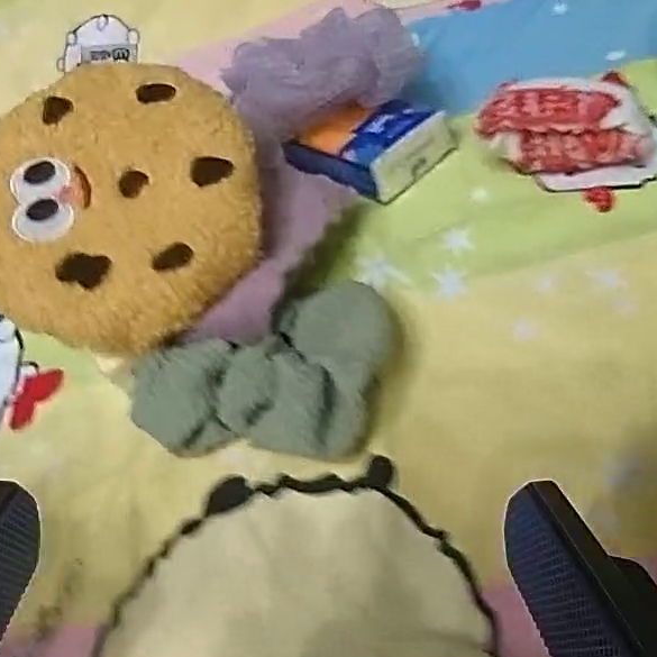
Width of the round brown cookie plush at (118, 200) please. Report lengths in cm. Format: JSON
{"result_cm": 12.2}
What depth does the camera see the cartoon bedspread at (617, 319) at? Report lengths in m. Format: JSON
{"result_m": 0.216}
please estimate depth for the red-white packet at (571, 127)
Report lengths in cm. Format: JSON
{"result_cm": 25.4}
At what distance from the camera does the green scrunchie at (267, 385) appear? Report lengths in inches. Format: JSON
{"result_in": 8.9}
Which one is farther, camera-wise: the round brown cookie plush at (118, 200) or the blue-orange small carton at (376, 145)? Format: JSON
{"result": "blue-orange small carton"}
